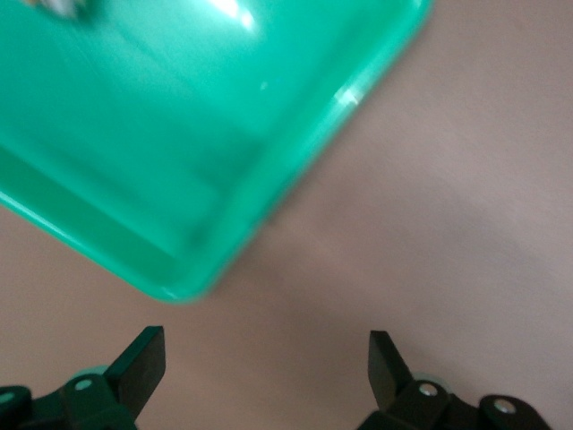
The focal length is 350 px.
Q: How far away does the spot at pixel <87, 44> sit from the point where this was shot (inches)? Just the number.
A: 8
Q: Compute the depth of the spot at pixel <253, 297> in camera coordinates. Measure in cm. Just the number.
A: 26
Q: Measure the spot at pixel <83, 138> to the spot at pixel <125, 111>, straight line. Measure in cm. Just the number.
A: 3
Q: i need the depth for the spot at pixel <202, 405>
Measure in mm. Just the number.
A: 304
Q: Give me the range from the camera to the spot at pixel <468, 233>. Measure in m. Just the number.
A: 0.24
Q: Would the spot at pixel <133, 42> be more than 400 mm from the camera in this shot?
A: no
